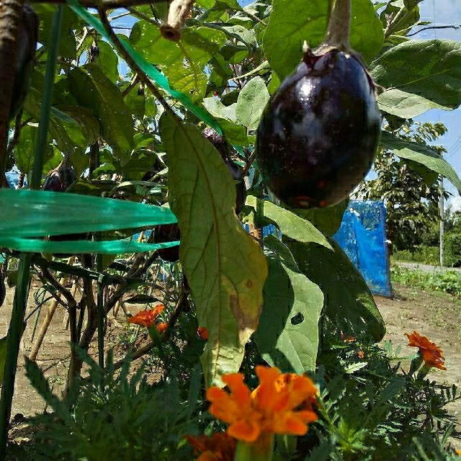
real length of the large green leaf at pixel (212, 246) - 18.4cm.
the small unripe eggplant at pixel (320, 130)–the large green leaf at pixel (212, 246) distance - 12.4cm.
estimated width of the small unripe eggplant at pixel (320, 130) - 7.9cm.
